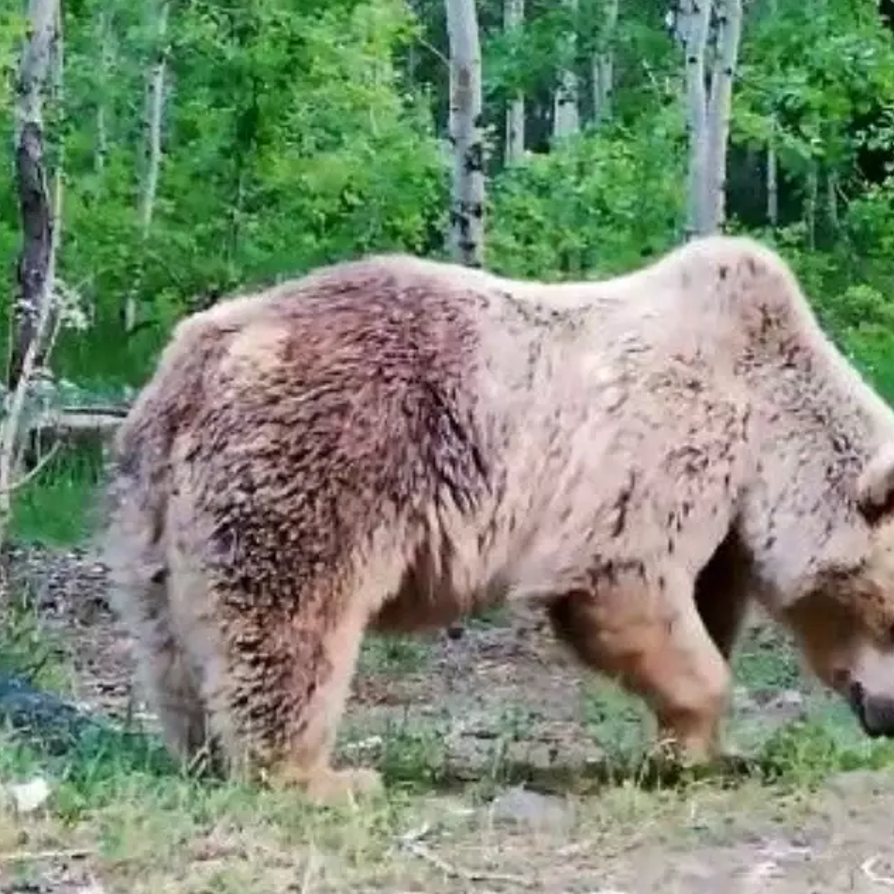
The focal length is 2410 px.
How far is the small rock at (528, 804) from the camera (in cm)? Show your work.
Opposite edges: (492, 799), (568, 816)
True size ≈ 19.0 cm
Apparent size = √((568 − 492)² + (816 − 799)²) = 78 px
Distance = focal length × true size ÷ apparent size = 2410 × 19.0 ÷ 78 = 587.1 cm
